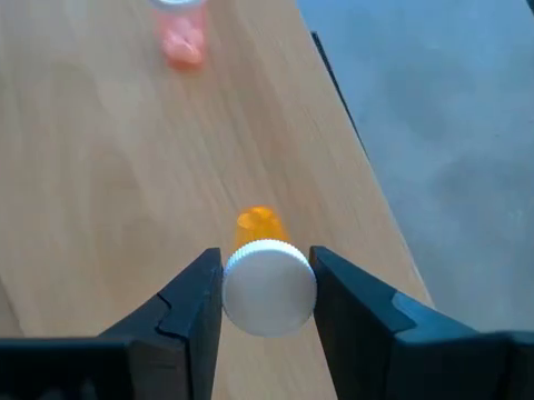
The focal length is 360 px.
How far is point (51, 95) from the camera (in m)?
0.181
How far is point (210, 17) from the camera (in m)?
0.189
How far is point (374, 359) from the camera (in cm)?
6.7
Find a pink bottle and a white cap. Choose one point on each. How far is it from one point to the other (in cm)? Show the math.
Pink bottle: pixel (185, 42), depth ≈ 18.5 cm
White cap: pixel (268, 276), depth ≈ 9.6 cm
Gap across the image ≈ 10.7 cm
Depth gap = 18.5 - 9.6 = 8.9 cm
Distance = √(gap across the image² + depth gap²) = √(10.7² + 8.9²) = 13.9 cm
